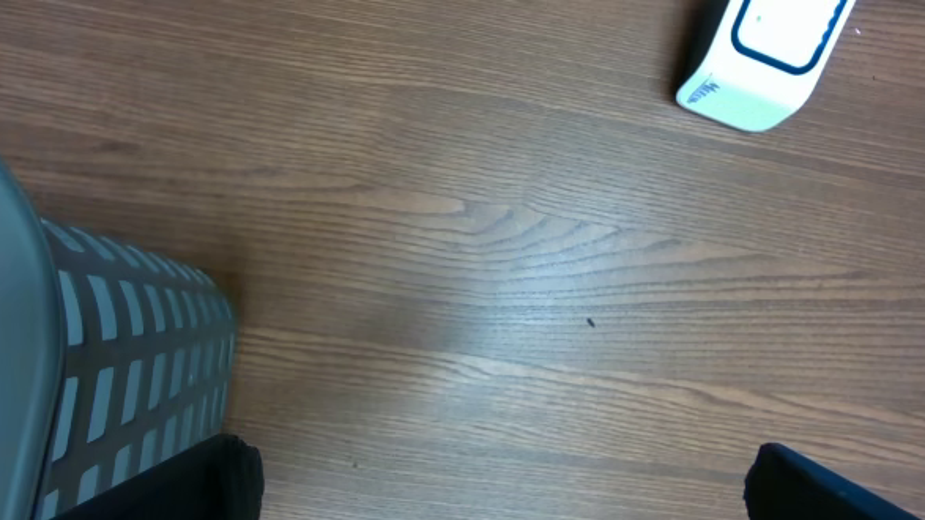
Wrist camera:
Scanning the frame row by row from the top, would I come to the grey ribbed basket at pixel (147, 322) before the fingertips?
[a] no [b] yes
[b]
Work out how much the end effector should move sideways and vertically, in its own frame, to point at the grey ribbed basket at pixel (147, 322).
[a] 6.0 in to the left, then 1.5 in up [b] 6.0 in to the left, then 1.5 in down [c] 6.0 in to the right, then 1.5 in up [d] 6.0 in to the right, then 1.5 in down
[b]
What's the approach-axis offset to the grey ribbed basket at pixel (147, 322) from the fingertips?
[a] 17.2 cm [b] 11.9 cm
[b]
